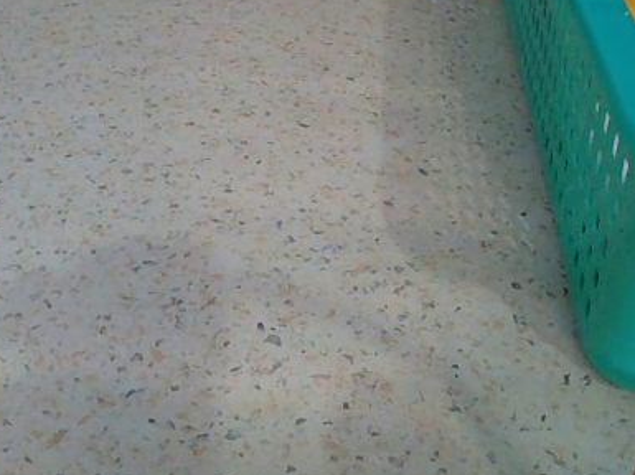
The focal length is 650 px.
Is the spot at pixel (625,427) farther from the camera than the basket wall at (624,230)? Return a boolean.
true
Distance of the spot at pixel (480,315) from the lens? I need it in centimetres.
22.2 cm
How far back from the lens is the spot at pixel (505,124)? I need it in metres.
0.304 m
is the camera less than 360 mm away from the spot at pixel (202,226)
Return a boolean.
true
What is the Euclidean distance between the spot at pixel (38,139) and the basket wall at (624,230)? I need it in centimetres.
22.5 cm
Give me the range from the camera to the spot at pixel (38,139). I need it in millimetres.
269 mm
